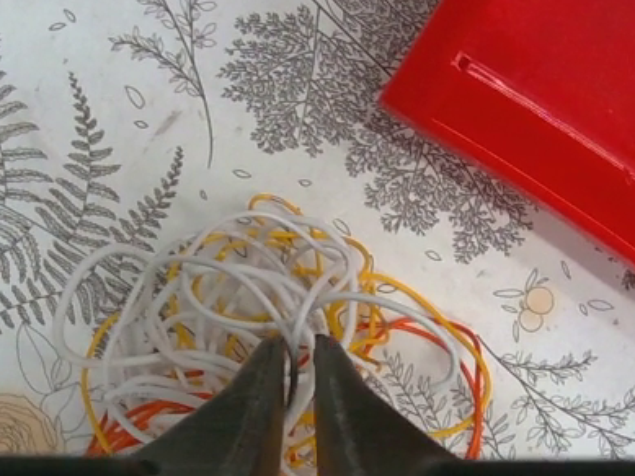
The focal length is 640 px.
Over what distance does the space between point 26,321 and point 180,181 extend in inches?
2.78

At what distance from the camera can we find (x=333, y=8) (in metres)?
0.218

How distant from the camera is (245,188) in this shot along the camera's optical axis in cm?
21.7

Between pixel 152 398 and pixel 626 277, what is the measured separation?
169 millimetres

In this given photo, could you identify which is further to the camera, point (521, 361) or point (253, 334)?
point (521, 361)

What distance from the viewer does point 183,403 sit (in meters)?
0.207

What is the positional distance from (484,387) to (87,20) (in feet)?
0.601

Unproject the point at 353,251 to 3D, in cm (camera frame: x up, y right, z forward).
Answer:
(-0.5, 1.2, 21.6)

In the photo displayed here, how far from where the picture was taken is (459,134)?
0.615 feet

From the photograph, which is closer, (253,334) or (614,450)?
(253,334)

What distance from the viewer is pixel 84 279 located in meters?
0.214

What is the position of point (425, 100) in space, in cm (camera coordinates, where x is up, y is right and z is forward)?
(3.9, 3.0, 18.3)

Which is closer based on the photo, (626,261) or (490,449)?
(626,261)

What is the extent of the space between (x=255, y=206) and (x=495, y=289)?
3.45 inches

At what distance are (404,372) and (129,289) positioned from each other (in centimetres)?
9.8

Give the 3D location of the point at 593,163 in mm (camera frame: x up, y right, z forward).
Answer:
(21, 77, 181)

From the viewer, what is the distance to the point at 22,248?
0.698 ft

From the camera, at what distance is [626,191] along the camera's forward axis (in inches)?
7.19

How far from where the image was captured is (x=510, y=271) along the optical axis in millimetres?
223

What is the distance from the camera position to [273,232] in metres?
0.215

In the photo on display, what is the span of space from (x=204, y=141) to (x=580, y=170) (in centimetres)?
11.7
